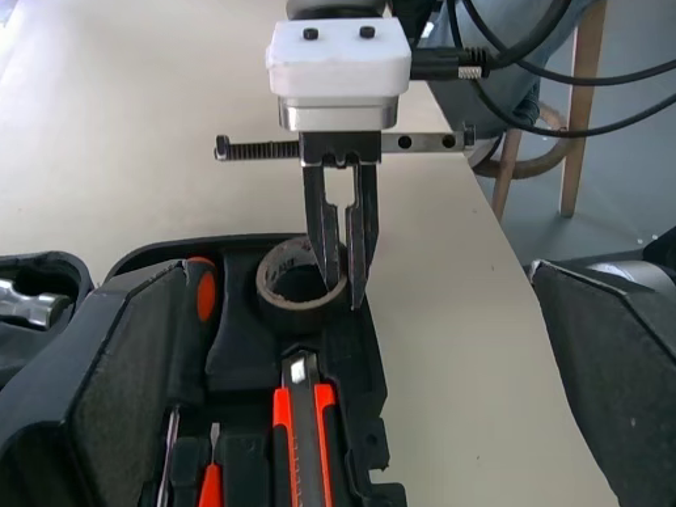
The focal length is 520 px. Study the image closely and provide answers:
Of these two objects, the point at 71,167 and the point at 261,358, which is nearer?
the point at 261,358

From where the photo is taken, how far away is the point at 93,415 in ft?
0.204

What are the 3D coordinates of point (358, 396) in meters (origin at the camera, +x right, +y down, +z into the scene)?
(0.009, 0.064, 0.232)

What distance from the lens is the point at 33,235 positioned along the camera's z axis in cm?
32.5

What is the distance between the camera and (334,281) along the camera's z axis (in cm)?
26.3

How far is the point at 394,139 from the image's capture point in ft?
0.780

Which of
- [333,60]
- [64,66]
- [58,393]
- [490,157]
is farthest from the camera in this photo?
[490,157]

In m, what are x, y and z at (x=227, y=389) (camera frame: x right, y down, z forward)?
(-0.051, 0.063, 0.236)

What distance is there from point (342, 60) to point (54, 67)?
41.8 cm

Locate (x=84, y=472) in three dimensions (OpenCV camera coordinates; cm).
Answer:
(-3.1, 2.7, 6.1)

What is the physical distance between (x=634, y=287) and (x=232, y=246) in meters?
0.226

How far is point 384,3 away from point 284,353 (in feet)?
0.533

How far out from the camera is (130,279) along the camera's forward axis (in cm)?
8.6

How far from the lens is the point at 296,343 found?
0.828 ft

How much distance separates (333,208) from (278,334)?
0.068 meters

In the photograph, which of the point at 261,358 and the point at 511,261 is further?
the point at 511,261

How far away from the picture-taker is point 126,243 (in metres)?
0.318

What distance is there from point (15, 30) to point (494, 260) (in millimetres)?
541

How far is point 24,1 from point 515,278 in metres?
0.617

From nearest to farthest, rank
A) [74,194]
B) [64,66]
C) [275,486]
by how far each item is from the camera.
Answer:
[275,486]
[74,194]
[64,66]

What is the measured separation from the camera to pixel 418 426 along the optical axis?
0.777 ft

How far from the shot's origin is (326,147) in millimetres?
207

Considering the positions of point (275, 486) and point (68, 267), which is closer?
point (275, 486)
